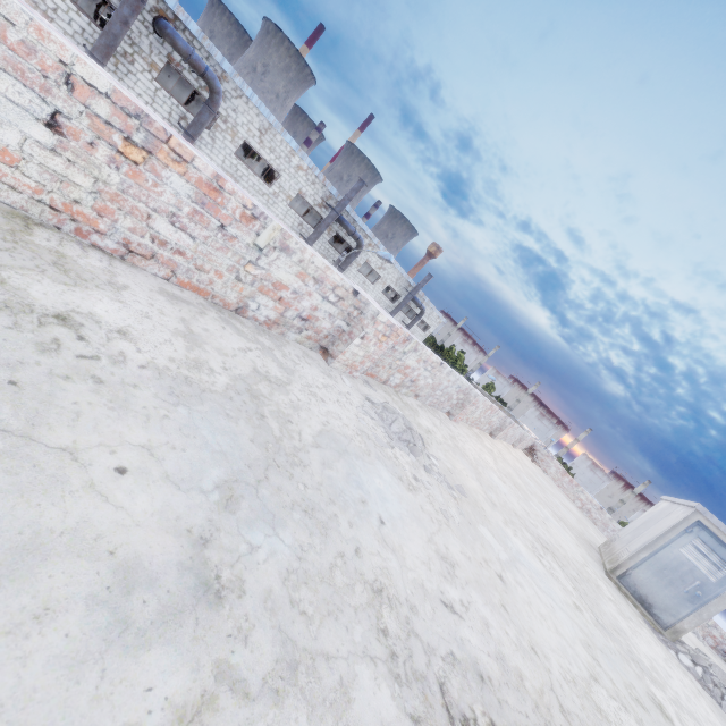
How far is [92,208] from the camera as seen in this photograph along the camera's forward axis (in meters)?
2.01

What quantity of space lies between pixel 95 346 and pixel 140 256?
102cm

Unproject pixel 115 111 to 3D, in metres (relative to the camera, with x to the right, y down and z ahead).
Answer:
(-1.23, -1.24, 1.80)

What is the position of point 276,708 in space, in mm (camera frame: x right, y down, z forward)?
(-243, 969, 1019)

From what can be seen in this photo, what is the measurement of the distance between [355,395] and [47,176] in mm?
2835

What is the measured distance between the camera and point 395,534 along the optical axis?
2.25 meters

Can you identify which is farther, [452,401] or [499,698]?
[452,401]

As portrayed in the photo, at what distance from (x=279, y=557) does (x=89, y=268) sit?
70.1 inches

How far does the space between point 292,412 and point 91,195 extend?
1664 mm

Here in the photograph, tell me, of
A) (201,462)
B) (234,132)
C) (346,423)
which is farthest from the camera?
(234,132)

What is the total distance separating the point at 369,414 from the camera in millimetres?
3629

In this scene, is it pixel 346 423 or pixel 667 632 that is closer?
pixel 346 423

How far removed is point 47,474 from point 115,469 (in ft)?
0.61

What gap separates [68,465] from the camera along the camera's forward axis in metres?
1.09

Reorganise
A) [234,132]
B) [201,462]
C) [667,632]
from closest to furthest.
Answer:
[201,462]
[667,632]
[234,132]

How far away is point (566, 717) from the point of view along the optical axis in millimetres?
2148

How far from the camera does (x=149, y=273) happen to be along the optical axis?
241 cm

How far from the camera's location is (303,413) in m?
2.57

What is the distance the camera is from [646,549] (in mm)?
7383

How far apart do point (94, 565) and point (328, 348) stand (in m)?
3.12

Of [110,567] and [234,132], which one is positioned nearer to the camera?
[110,567]

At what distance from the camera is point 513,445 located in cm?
1516

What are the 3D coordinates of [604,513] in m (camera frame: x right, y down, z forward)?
(11.06, 6.90, 16.66)
